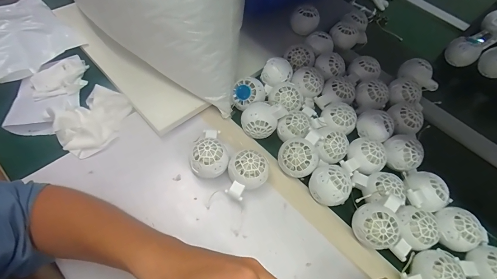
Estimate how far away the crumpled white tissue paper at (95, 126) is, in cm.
48.2
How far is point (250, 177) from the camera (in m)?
0.408
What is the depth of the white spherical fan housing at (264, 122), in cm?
49.6
